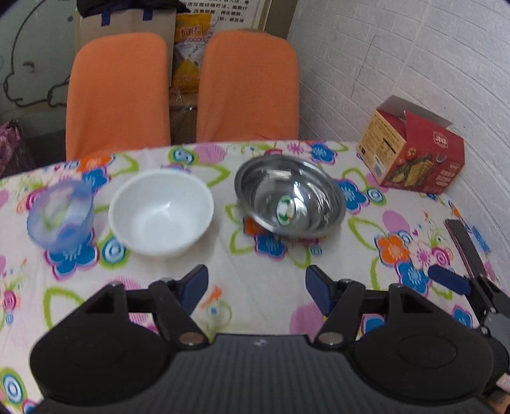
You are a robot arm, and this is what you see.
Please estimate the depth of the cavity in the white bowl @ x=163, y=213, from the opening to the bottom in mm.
46 millimetres

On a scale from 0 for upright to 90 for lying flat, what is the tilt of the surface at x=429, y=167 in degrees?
0°

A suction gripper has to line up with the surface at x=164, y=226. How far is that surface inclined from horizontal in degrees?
1°

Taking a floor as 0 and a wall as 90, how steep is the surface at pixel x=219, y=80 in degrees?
68°

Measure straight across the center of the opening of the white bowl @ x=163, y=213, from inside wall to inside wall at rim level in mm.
105 millimetres

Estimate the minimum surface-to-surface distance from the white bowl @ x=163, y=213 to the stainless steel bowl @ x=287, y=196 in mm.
32 millimetres

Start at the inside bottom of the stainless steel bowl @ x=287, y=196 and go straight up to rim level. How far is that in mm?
35 millimetres

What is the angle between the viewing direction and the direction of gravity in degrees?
43°

